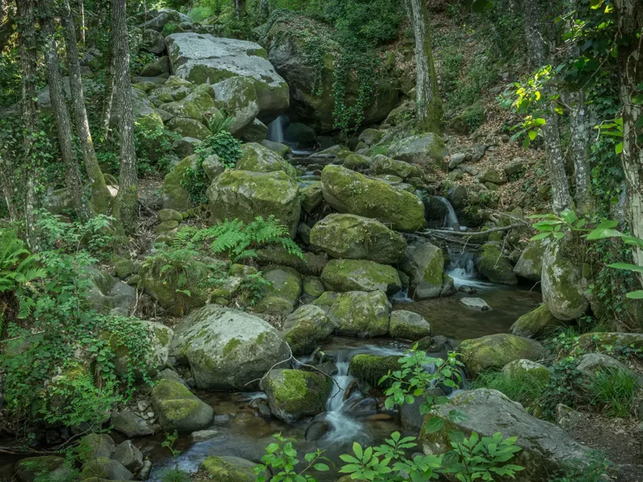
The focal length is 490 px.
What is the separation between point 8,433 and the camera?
593 centimetres

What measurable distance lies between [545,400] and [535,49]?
23.2ft

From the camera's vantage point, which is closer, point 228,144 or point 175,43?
point 228,144

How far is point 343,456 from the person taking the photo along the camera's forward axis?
8.14 feet

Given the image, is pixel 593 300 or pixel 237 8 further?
pixel 237 8

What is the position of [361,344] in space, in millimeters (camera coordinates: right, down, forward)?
(689, 1791, 8494)

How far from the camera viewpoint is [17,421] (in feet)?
19.5

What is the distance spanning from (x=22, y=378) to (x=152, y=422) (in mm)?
1687

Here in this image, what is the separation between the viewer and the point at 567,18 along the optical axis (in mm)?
4286

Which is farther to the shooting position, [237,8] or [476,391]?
[237,8]

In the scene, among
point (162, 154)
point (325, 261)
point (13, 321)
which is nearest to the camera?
point (13, 321)

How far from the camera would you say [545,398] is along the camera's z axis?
5.87 meters

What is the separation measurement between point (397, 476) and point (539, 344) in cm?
578

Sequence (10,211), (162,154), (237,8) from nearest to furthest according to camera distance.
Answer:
1. (10,211)
2. (162,154)
3. (237,8)

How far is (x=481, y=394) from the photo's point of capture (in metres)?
5.41

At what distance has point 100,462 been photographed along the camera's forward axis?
503 centimetres

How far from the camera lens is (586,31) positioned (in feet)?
9.68

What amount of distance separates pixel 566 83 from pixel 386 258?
7.60 meters

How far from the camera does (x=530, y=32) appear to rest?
9.80m

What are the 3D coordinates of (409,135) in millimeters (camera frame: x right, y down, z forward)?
(3146, -3754, 17479)

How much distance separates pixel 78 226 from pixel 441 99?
14.0 m

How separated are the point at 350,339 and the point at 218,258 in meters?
3.12

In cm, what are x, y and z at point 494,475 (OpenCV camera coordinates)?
(165, 223, 469)
